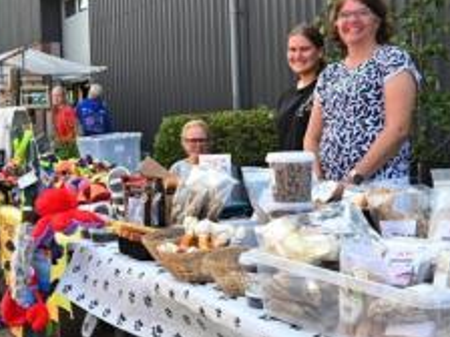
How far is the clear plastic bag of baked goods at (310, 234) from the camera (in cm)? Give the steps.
Edges: (258, 247), (371, 221)
True span ≈ 28.6 cm
Span in pixels = √((371 - 258)² + (247 - 221)²) = 116 px
Focal length ≈ 810 px
Depth = focal length × true span / span in pixels = 810 × 28.6 / 116 = 199.7 cm
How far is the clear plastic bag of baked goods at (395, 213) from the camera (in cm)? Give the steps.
Edges: (361, 203), (430, 203)
True span ≈ 19.1 cm
Span in pixels = 430 - 361 = 69 px
Depth = focal length × true span / span in pixels = 810 × 19.1 / 69 = 224.2 cm
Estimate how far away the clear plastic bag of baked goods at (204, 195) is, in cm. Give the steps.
Edges: (173, 195), (231, 195)
True span ≈ 20.7 cm
Span in pixels = 231 - 173 = 58 px
Depth = focal length × true span / span in pixels = 810 × 20.7 / 58 = 289.1 cm
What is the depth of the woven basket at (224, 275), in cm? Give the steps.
Edges: (232, 246), (232, 297)
True span ≈ 14.4 cm
Span in pixels = 297 - 246 = 51 px
Depth = focal length × true span / span in pixels = 810 × 14.4 / 51 = 228.7 cm
